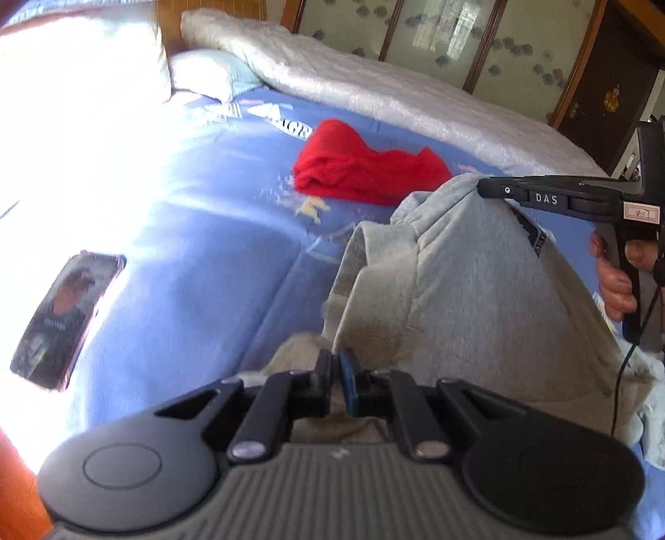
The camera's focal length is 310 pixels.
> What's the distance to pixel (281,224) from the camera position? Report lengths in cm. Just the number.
36.3
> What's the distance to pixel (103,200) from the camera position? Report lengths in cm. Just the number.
32.1
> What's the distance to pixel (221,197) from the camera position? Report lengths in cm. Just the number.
37.5
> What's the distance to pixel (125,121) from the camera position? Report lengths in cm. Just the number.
47.5
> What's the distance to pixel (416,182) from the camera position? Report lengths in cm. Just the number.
45.2
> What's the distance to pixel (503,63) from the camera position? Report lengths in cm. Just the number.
144.6
